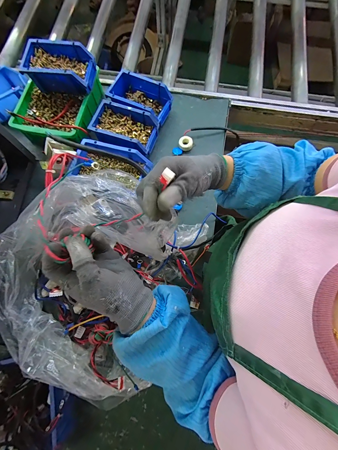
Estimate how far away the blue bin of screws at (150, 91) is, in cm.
61.3
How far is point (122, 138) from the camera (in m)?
0.545
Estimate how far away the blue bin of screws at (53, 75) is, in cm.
55.6
